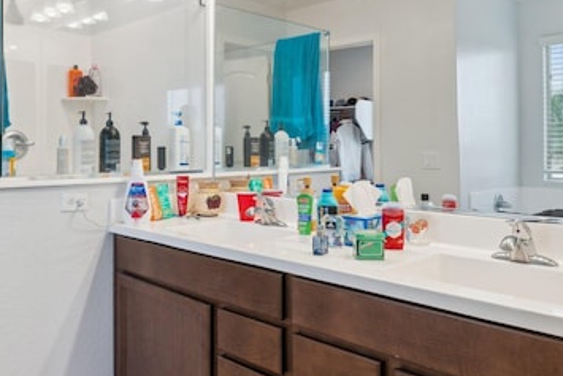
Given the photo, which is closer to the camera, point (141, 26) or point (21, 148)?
point (21, 148)

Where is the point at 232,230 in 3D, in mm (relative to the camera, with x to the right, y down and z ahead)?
(-206, 170, 2067)

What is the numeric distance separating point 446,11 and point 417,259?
0.80m

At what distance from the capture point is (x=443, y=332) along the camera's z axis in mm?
1142

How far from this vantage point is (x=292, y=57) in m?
2.08

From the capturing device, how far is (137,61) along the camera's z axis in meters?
2.66

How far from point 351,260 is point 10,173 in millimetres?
1264

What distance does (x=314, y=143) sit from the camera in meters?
2.03

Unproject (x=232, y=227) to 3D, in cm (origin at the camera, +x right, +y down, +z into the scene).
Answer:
(-21, 16, 208)

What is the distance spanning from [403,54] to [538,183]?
57cm

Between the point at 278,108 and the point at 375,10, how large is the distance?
23.1 inches

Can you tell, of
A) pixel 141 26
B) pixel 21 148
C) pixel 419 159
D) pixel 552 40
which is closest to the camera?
pixel 552 40

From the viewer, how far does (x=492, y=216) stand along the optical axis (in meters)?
1.61

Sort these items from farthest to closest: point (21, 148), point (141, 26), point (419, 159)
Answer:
point (141, 26) > point (21, 148) > point (419, 159)

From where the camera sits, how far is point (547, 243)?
4.93ft

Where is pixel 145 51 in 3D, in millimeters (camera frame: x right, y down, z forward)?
(-738, -736, 2626)

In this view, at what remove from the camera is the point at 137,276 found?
1.89 metres

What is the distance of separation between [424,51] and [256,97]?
2.64ft

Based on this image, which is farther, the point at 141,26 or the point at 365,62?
the point at 141,26

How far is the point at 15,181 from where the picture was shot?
1.69m

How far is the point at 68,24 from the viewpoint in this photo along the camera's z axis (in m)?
2.66

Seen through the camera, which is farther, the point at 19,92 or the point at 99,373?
the point at 19,92

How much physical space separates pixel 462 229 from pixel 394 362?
59 centimetres
